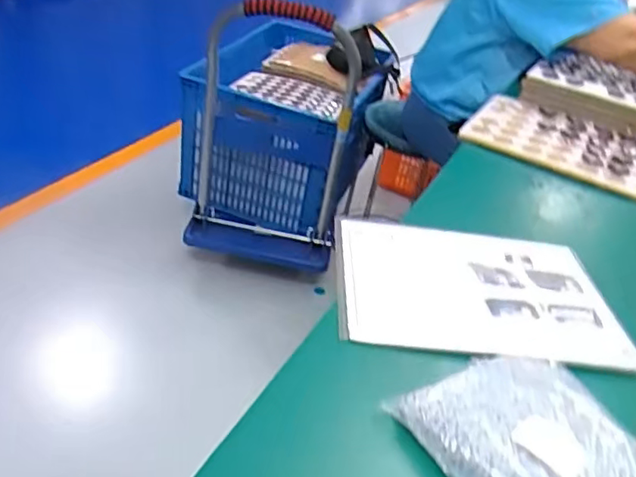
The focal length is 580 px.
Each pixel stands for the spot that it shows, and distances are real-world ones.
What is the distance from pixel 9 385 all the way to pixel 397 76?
5.267 feet

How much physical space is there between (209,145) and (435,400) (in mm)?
1141

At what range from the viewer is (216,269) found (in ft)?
5.84

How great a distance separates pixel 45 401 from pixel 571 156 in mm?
1660

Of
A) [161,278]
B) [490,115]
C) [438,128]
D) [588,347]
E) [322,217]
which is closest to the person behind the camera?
[588,347]

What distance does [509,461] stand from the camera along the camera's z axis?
0.45 metres

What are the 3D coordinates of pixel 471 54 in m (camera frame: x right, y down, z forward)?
(0.347, -0.421, 1.331)

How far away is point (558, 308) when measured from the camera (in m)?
0.67

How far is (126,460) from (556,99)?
151.6cm

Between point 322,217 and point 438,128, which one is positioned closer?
point 438,128

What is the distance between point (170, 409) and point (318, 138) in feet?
3.13

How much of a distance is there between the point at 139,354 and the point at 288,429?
1.47 meters

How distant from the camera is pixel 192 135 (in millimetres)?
1580

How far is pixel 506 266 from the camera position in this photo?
0.72 metres

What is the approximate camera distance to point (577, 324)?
0.65m

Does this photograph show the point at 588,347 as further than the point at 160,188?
No

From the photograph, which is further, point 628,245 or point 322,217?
point 322,217

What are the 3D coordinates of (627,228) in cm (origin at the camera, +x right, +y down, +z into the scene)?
(43.1, -1.6, 84.5)

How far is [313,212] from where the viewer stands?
1634mm

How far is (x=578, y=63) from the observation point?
3.962 feet

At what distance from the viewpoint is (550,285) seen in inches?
27.86

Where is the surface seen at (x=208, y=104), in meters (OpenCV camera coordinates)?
(-0.272, -0.330, 1.399)

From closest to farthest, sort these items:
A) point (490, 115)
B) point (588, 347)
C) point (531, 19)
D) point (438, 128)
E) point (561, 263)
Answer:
point (588, 347)
point (561, 263)
point (490, 115)
point (531, 19)
point (438, 128)
